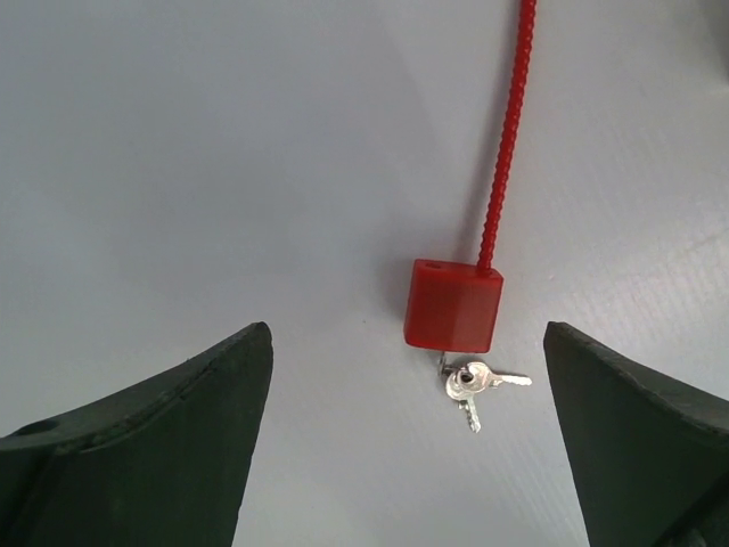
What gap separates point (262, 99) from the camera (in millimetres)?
181

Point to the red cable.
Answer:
(508, 137)

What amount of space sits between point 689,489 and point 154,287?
0.193m

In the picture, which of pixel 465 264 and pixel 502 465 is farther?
pixel 502 465

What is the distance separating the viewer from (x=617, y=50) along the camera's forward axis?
0.539 ft

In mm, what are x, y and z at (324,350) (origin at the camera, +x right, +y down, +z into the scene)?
(-16, 32, 207)

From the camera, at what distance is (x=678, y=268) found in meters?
0.184

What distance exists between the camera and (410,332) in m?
0.184

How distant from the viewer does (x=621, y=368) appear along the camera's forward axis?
9.9 centimetres

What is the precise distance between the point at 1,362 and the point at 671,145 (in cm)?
28.4

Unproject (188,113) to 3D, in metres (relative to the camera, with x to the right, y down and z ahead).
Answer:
(-0.063, -0.058, 0.184)

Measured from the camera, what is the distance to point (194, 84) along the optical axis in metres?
0.181

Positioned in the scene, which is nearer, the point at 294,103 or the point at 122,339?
the point at 294,103

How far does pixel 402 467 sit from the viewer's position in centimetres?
22.1

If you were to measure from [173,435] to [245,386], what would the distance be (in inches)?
1.45

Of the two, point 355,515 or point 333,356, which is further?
point 355,515

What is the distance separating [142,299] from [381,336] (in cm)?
9.7

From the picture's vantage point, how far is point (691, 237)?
0.180 meters
